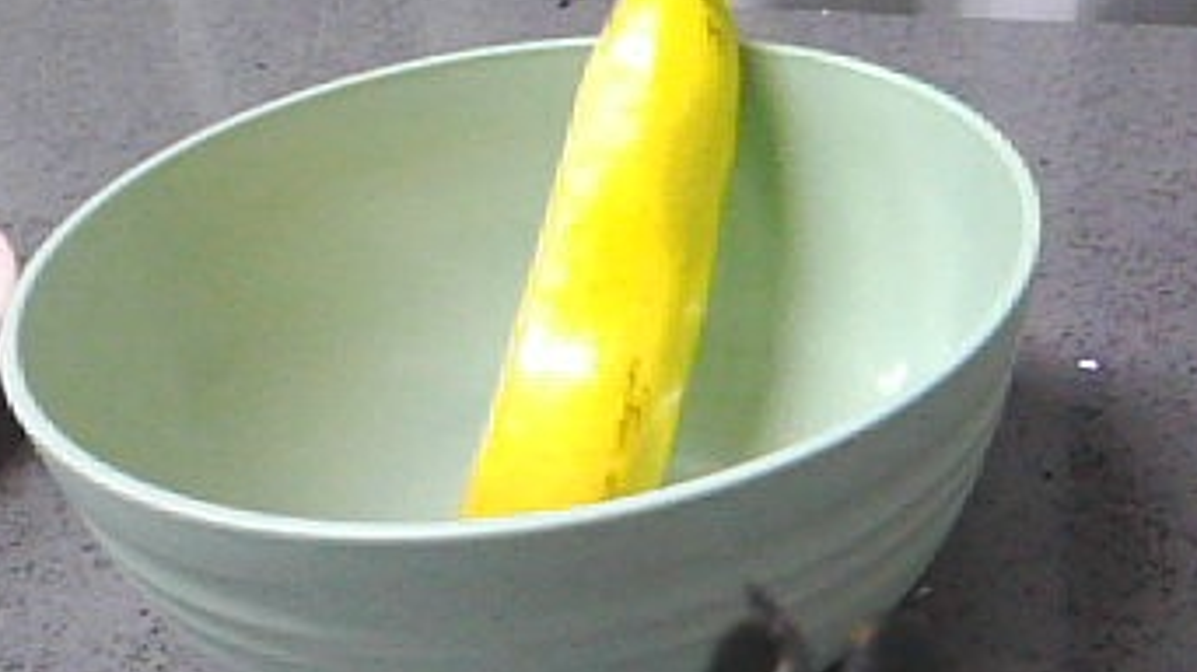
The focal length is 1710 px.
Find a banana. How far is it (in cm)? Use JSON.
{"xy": [614, 257], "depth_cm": 36.9}
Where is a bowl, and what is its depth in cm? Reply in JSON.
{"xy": [376, 621], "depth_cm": 26.3}
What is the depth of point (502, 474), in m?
0.353
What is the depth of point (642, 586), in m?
0.264
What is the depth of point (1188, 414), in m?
0.433
